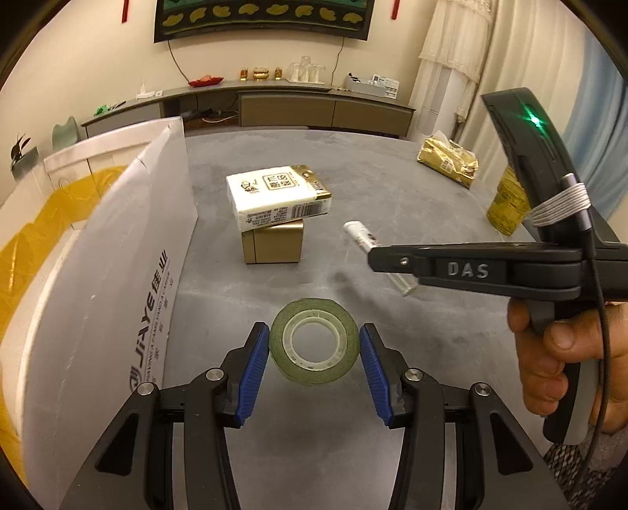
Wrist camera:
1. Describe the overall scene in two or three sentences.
A gripper with two dark jaws reaches over a grey table, with a roll of green tape between its blue-padded tips. On the table are a white and gold box resting on a gold one, a white stick, a large white bag and some gold and yellow items, while a hand on the right holds a black device. Behind the table are a long low cabinet, a wall-mounted screen and pale curtains.
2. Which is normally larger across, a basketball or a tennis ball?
A basketball is normally larger across than a tennis ball.
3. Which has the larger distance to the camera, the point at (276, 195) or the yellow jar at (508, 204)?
The farther one is the yellow jar.
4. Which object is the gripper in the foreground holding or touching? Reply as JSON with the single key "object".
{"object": "roll of green tape"}
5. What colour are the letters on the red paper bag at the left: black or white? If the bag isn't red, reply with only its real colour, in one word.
White
